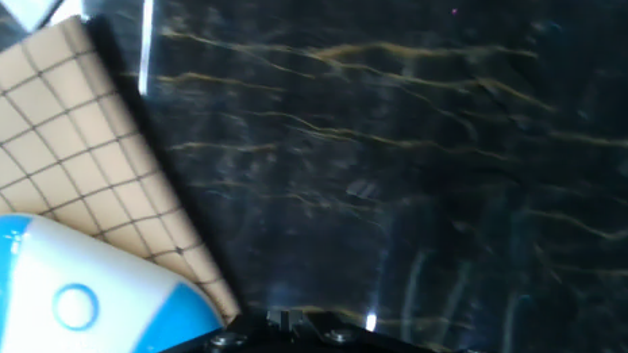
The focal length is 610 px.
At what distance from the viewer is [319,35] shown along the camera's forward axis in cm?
30.4

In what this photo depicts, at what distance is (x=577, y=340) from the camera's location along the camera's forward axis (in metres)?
0.33

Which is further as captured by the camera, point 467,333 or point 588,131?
point 467,333

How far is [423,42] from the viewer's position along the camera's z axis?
0.30 metres

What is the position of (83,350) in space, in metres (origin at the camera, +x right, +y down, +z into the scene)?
(-0.128, 0.096, 0.340)

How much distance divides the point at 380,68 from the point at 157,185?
0.440ft

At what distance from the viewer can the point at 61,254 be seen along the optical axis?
33.2 centimetres

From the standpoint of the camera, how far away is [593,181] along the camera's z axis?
0.30m

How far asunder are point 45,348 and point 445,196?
0.23 metres

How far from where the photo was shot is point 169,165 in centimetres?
33.8

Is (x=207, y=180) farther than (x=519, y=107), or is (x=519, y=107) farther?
(x=207, y=180)

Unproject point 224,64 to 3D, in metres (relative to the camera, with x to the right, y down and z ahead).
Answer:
(-0.047, -0.059, 0.316)

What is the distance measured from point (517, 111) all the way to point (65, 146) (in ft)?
0.78

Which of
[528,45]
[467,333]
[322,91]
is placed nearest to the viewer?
[528,45]

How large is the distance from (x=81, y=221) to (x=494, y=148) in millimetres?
233

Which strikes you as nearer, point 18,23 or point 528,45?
point 528,45

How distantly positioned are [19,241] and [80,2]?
0.441 feet

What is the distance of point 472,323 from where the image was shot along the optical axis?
334mm

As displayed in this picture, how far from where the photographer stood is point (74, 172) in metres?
0.34

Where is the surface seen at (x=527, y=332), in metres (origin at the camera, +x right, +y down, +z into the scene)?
(0.112, 0.082, 0.330)

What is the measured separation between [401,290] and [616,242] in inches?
4.30

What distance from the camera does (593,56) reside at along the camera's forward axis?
11.29 inches

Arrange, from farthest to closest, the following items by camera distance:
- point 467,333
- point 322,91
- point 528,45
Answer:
1. point 467,333
2. point 322,91
3. point 528,45
